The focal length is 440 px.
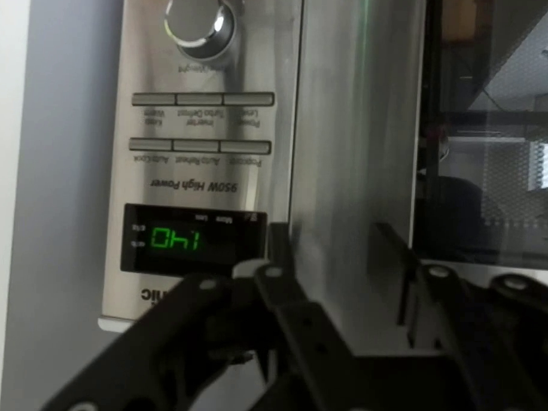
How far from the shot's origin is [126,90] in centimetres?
20.0

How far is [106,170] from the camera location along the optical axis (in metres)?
0.260

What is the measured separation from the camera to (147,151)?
0.198 meters

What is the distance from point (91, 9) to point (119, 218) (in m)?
0.125

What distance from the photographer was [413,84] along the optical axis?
18.2 cm

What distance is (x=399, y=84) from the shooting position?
18.2 centimetres

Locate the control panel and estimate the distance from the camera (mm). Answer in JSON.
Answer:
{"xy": [197, 178], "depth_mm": 193}

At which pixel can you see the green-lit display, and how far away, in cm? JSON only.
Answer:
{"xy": [178, 241], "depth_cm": 19.4}

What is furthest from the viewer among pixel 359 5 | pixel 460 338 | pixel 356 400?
pixel 359 5

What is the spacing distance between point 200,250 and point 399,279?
0.285 feet

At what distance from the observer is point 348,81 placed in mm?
180

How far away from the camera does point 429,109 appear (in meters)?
0.194

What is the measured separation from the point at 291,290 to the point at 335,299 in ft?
0.222

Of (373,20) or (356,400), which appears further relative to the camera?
(373,20)

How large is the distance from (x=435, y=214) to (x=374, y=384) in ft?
0.396

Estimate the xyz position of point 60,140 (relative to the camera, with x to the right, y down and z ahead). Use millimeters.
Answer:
(-111, -34, 222)

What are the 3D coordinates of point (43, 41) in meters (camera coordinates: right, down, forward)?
(-0.112, -0.079, 0.206)

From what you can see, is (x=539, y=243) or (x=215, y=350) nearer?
(x=215, y=350)

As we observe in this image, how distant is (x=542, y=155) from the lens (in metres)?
0.188
